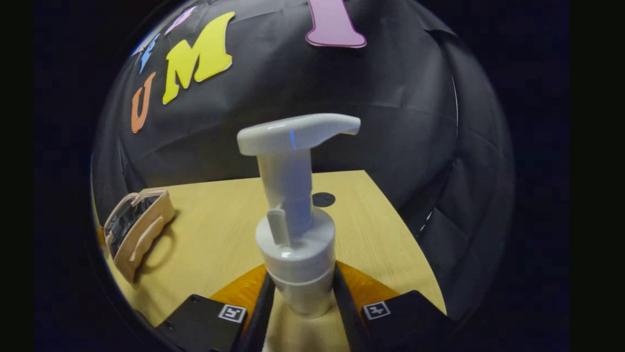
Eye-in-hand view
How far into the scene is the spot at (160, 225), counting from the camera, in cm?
28.9 cm
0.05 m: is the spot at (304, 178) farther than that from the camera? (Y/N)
Y
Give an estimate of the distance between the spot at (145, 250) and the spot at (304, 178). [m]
0.402 m
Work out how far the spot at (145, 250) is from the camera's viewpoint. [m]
0.224 m
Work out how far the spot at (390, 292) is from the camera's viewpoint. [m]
0.082 m
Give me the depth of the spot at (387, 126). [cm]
53.8 cm
